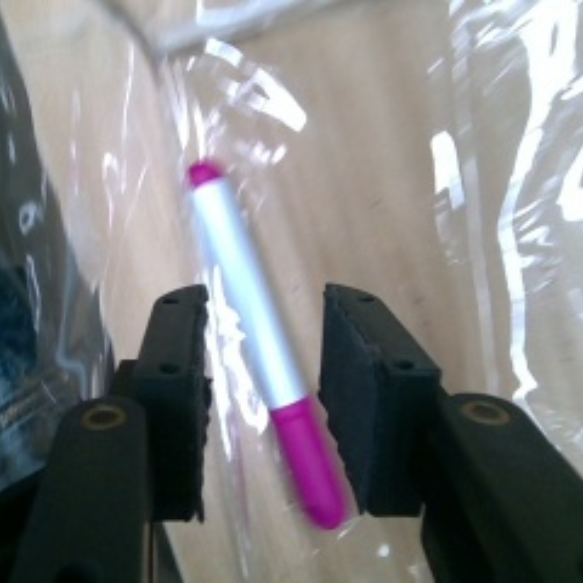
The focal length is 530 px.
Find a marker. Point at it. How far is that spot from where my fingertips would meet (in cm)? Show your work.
Where the fingertips would meet: at (262, 322), depth ≈ 11.2 cm
Marker: at (287, 397), depth ≈ 18.7 cm
Ahead = object depth - fingertip depth = 18.7 - 11.2 = 7.5 cm
Right of the fingertips ≈ 1.5 cm
Down from the fingertips ≈ 3.1 cm
Total distance = sqrt(ahead^2 + right^2 + down^2) = sqrt(7.5^2 + 1.5^2 + 3.1^2) = 8.3 cm
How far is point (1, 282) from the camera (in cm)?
27.1
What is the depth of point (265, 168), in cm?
19.1
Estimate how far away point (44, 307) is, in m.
0.271
